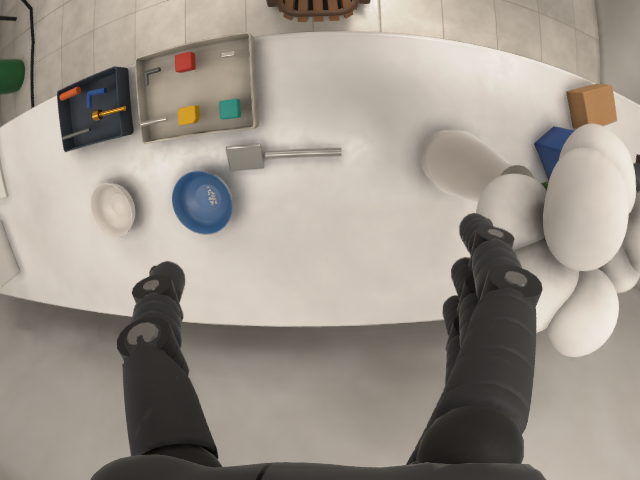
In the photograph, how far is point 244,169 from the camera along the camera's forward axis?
534 mm

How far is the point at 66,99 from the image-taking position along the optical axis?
1.447 feet

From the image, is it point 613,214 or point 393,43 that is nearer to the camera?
point 613,214

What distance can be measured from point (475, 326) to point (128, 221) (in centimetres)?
71.1

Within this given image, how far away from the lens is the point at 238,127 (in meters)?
0.501

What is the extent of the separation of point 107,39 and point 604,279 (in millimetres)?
2061

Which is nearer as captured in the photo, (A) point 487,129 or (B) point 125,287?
(A) point 487,129

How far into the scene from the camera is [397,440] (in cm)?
60.3

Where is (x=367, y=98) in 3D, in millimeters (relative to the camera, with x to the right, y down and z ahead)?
(86, -257, 482)

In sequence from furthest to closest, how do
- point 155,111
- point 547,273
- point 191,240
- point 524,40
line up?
point 524,40 → point 191,240 → point 155,111 → point 547,273

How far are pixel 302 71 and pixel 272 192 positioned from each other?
0.240m

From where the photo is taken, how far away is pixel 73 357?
790 mm

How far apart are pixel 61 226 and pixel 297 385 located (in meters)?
0.839

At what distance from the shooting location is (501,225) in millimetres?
197

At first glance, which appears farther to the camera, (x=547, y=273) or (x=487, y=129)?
(x=487, y=129)

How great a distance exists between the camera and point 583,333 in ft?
0.509

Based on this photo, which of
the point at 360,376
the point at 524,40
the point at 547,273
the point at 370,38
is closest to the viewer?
the point at 547,273

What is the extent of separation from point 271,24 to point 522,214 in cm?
140.5

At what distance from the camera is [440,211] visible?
1.881ft

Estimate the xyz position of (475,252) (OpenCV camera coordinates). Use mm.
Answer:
(56, 5, 95)

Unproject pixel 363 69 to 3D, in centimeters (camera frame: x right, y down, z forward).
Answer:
(7.8, -30.6, 45.8)

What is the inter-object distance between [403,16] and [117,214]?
142.3cm

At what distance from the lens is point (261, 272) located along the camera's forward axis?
643mm
